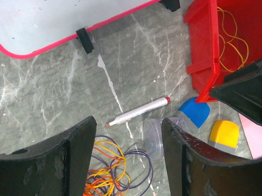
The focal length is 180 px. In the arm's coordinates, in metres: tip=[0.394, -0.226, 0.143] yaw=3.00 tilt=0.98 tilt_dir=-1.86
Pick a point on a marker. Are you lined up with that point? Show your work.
Marker: at (138, 111)
Spot straight below the gripper: (112, 116)
Offset right in the picture ≈ 0.039 m
Offset up in the picture ≈ 0.008 m
Picture right, in the arm's axes = (cos(yaw), sin(yaw)) = (cos(3.00), sin(3.00)) = (-0.990, 0.141)
Picture up, in the arm's axes = (-sin(yaw), cos(yaw)) = (-0.141, -0.990)
Move = offset right × picture right + offset up × picture up = 0.039 × (-0.990, 0.141) + 0.008 × (-0.141, -0.990) = (-0.040, -0.002) m
Goal = tip + move = (0.394, -0.226) + (-0.040, -0.002) = (0.354, -0.228) m
Length of the move = √((-0.040)² + (-0.002)²) = 0.040 m
Lined up (within 0.02 m)? 0.040 ≥ 0.02, so no
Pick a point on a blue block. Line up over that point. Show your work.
Blue block: at (194, 112)
Spot straight below the gripper: (112, 116)
Offset right in the picture ≈ 0.130 m
Offset up in the picture ≈ 0.008 m
Picture right, in the arm's axes = (cos(yaw), sin(yaw)) = (cos(3.00), sin(3.00)) = (-0.990, 0.141)
Picture up, in the arm's axes = (-sin(yaw), cos(yaw)) = (-0.141, -0.990)
Move = offset right × picture right + offset up × picture up = 0.130 × (-0.990, 0.141) + 0.008 × (-0.141, -0.990) = (-0.130, 0.010) m
Goal = tip + move = (0.394, -0.226) + (-0.130, 0.010) = (0.264, -0.216) m
Length of the move = √((-0.130)² + 0.010²) = 0.130 m
Lined up to begin with (within 0.02 m)? 0.130 ≥ 0.02, so no
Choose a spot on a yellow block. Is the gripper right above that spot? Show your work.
Yellow block: at (224, 134)
Spot straight below the gripper: (112, 116)
Offset right in the picture ≈ 0.187 m
Offset up in the picture ≈ -0.028 m
Picture right, in the arm's axes = (cos(yaw), sin(yaw)) = (cos(3.00), sin(3.00)) = (-0.990, 0.141)
Picture up, in the arm's axes = (-sin(yaw), cos(yaw)) = (-0.141, -0.990)
Move = offset right × picture right + offset up × picture up = 0.187 × (-0.990, 0.141) + (-0.028) × (-0.141, -0.990) = (-0.181, 0.054) m
Goal = tip + move = (0.394, -0.226) + (-0.181, 0.054) = (0.213, -0.172) m
Length of the move = √((-0.181)² + 0.054²) = 0.189 m
Lined up (within 0.02 m)? 0.189 ≥ 0.02, so no
